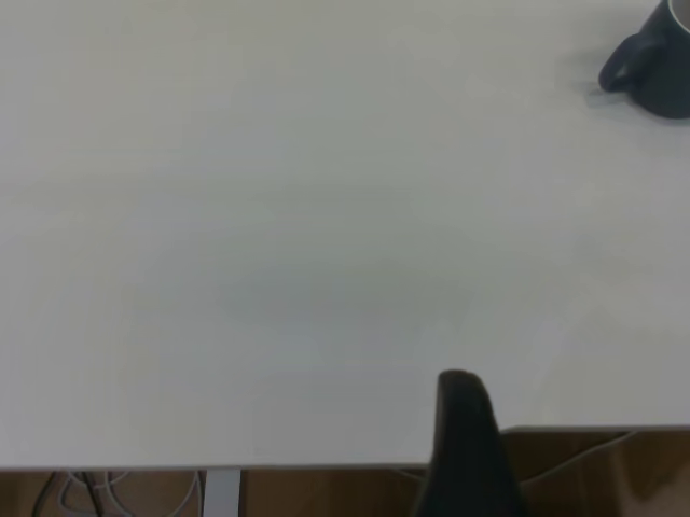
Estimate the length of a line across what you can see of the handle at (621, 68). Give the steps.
Actual span: about 5.9 cm
Edges: (603, 89), (651, 34)
Apparent span = sqrt((651 - 603)^2 + (89 - 34)^2) = 73 px
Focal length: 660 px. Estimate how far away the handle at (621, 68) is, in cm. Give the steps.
Depth = focal length * actual span / apparent span = 660 * 5.9 / 73 = 53.3 cm
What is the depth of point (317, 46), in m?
0.618
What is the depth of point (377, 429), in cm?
46.7
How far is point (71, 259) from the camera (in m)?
0.520
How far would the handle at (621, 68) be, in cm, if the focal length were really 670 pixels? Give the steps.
Depth = focal length * actual span / apparent span = 670 * 5.9 / 73 = 54.2 cm
